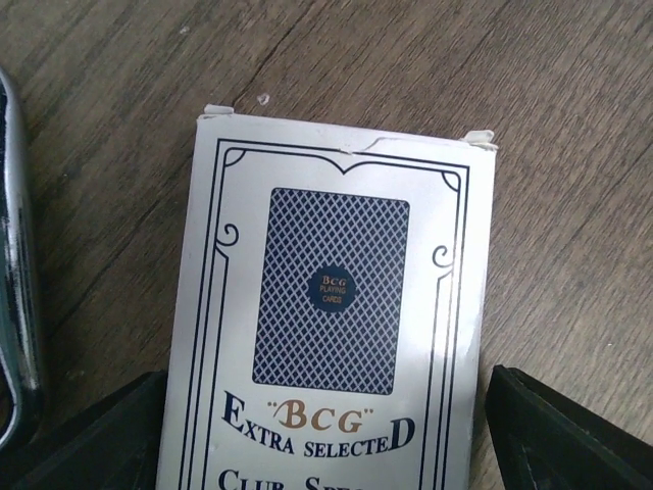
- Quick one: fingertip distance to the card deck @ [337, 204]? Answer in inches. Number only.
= 1.8
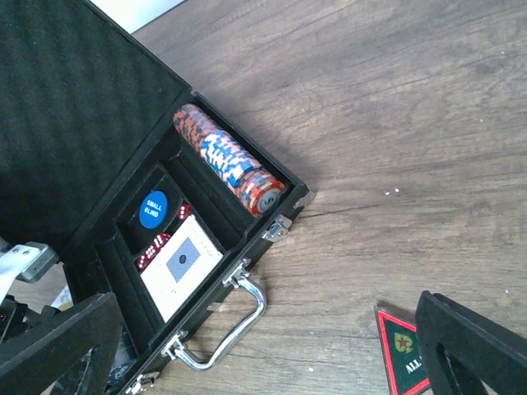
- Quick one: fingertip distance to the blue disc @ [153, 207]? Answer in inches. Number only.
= 13.1
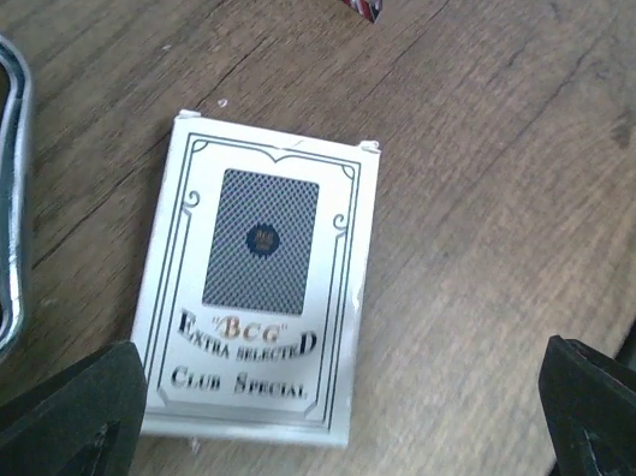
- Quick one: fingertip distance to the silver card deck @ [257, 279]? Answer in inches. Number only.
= 2.0
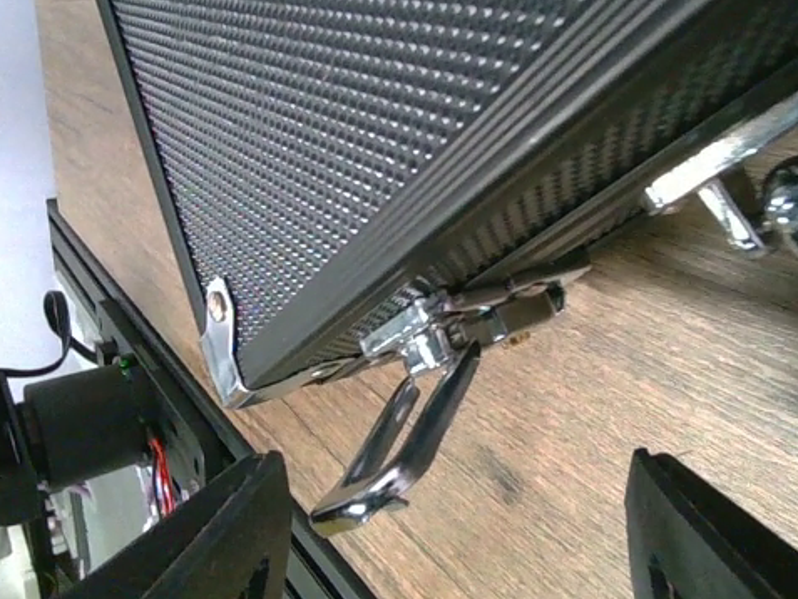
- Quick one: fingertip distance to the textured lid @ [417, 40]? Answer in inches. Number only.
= 2.5
